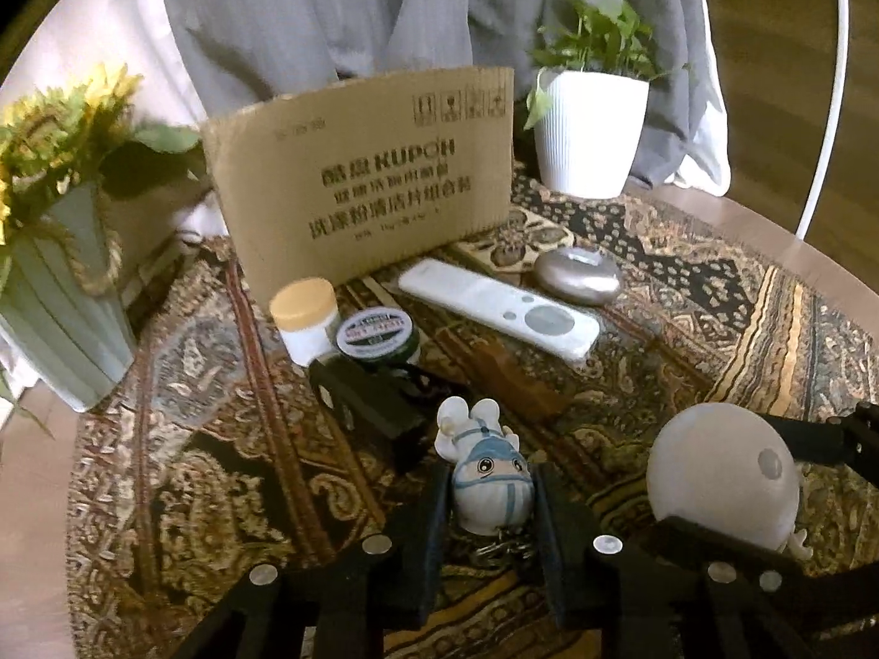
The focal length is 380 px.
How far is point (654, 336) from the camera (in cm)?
22.6
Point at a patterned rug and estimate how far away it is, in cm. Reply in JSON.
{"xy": [210, 466], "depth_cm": 15.8}
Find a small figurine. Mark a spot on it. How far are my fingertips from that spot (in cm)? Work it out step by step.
Where the fingertips would meet: pixel (489, 476), depth ≈ 13.1 cm
Small figurine: pixel (493, 483), depth ≈ 11.0 cm
Ahead = object depth - fingertip depth = 11.0 - 13.1 = -2.1 cm
Right of the fingertips ≈ 0.1 cm
Down from the fingertips ≈ -0.3 cm
Straight-line distance = sqrt(ahead^2 + right^2 + down^2) = sqrt((-2.1)^2 + 0.1^2 + (-0.3)^2) = 2.1 cm
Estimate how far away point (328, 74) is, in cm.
27.4
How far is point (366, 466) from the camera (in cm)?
16.5
